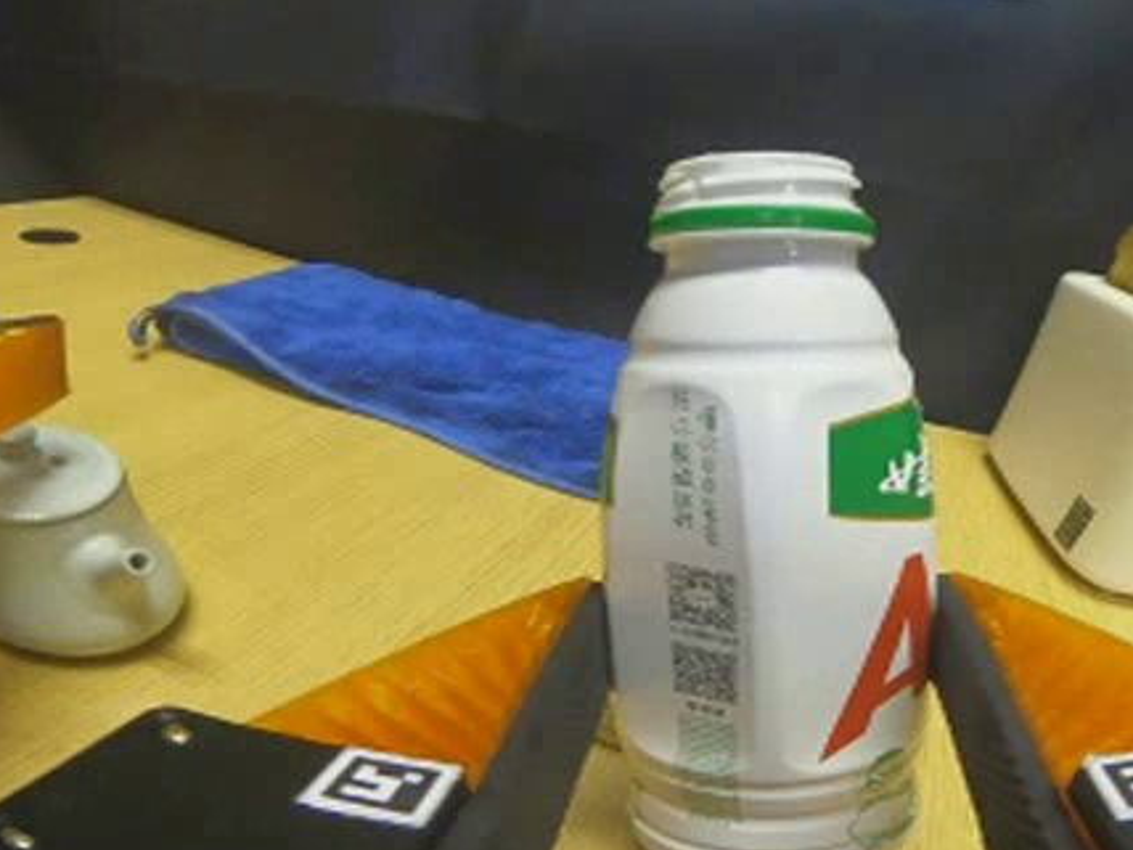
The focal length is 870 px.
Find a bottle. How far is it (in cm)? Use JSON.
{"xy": [766, 419], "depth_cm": 12.3}
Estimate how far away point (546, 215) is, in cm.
63.9
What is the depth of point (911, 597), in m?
0.131
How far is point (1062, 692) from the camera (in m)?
0.100
